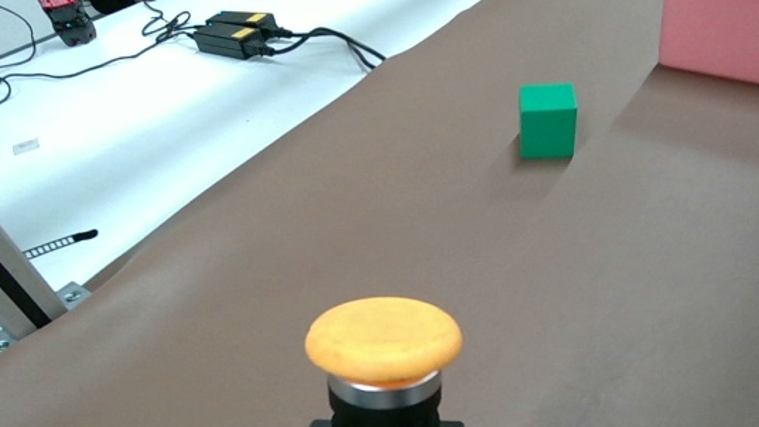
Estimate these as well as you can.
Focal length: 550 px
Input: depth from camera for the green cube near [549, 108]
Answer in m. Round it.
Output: 0.48 meters or so.
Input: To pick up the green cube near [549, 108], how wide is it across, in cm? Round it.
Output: It's about 5 centimeters across.
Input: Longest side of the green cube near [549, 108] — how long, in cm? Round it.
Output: Looks like 7 centimeters.
